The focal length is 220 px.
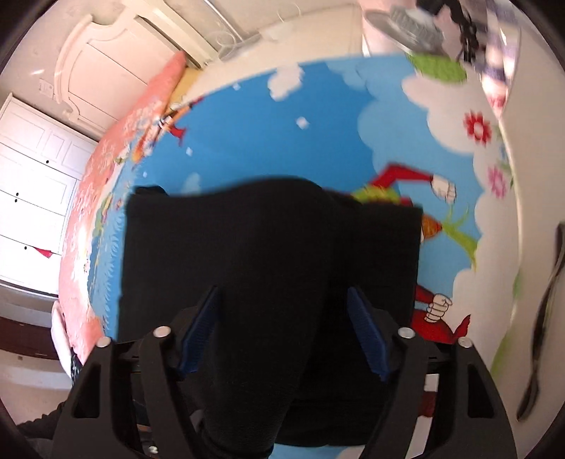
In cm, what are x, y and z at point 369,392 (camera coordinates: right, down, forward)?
(6.1, 11.2, 11.7)

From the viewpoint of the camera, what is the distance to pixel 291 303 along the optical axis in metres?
0.12

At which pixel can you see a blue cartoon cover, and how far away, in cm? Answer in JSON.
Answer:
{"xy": [265, 134], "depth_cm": 24.8}

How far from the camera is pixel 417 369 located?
5.1 cm

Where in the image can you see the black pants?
(268, 247)

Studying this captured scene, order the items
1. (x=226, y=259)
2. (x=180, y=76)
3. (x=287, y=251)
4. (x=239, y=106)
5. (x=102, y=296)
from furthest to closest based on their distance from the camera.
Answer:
1. (x=180, y=76)
2. (x=102, y=296)
3. (x=239, y=106)
4. (x=226, y=259)
5. (x=287, y=251)

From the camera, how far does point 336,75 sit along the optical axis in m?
0.22

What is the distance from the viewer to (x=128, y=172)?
48.0cm

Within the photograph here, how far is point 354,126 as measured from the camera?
0.20 meters

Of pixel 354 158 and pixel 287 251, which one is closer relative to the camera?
pixel 287 251

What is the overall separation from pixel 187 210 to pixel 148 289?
9.7 cm

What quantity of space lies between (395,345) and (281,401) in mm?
80

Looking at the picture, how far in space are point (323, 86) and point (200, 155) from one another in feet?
0.67

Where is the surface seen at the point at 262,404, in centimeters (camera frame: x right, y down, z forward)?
(-1.4, 10.5, 10.4)

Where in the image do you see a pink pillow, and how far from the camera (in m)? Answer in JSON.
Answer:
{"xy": [155, 102], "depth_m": 0.526}

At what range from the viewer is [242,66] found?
1.331 ft

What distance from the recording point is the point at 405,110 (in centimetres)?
17.3

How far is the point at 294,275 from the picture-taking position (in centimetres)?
11.7

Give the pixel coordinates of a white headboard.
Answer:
[106, 53]

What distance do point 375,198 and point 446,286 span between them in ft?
0.31

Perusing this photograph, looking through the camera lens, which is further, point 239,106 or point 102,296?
point 102,296
